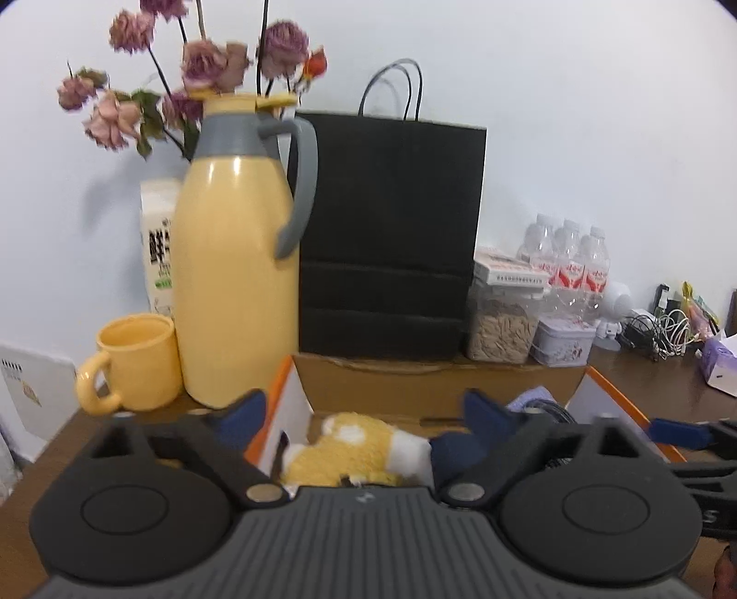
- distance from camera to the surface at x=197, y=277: 289 mm
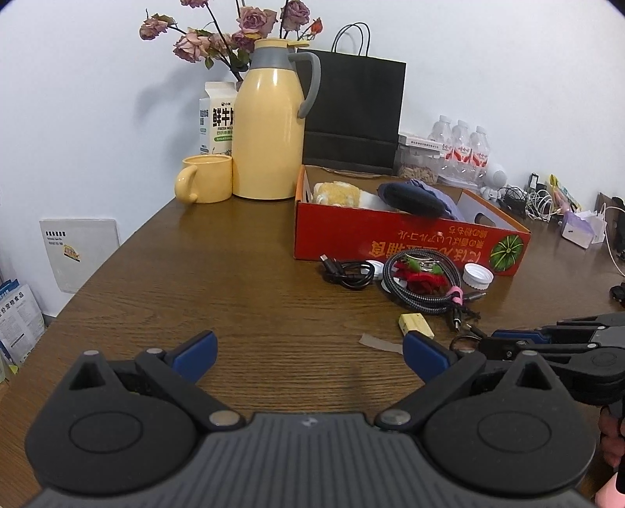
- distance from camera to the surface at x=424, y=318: 264 mm
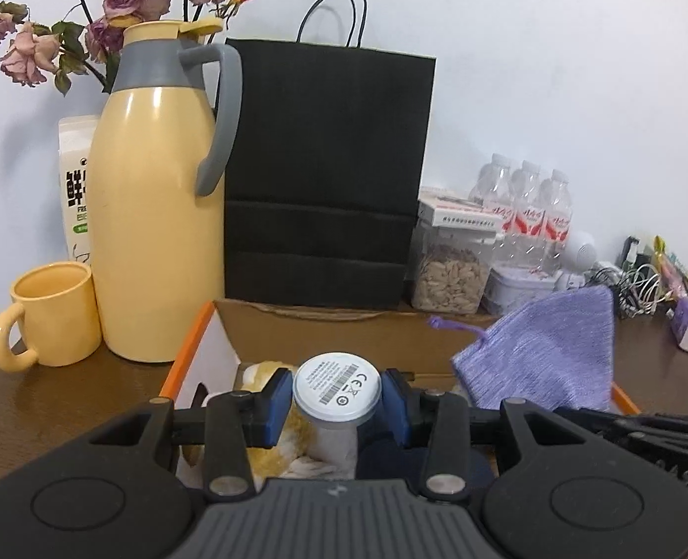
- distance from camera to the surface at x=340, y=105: 399 mm
